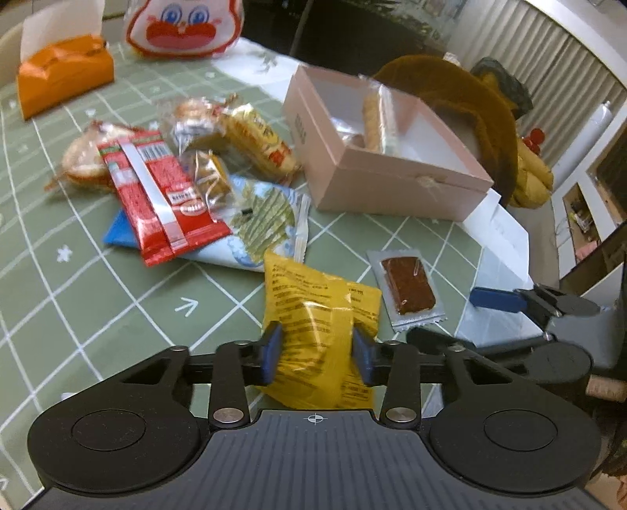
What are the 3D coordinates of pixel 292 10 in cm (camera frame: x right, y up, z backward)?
(-17.3, 194.7, -168.2)

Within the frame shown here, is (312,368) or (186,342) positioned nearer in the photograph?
(312,368)

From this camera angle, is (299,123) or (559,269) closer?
(299,123)

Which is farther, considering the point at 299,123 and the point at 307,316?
the point at 299,123

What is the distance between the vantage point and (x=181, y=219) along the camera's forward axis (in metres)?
0.18

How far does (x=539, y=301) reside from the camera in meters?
0.18

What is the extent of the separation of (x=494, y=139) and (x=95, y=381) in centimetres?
82.5

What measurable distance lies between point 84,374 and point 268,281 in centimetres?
13.0

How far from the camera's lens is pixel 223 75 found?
0.38 metres

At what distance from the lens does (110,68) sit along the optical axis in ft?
0.91

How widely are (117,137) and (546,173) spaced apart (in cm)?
246.2

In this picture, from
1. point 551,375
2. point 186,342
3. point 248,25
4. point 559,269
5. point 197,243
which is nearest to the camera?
point 551,375

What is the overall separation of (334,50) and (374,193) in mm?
2209

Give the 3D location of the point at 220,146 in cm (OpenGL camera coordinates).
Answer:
(-8.4, 9.9, -23.8)

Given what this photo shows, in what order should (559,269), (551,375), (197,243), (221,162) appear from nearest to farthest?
1. (551,375)
2. (197,243)
3. (221,162)
4. (559,269)

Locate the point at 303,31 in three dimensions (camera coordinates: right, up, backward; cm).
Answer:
(-8.6, 183.0, -185.0)

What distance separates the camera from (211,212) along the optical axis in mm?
193

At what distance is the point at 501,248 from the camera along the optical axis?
33.7 centimetres

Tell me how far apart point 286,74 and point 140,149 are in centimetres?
34.1

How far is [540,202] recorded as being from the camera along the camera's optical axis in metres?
1.61

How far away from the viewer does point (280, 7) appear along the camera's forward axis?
1.65 metres

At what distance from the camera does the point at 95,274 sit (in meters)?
0.16

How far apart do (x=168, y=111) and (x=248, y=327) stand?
8.79 inches
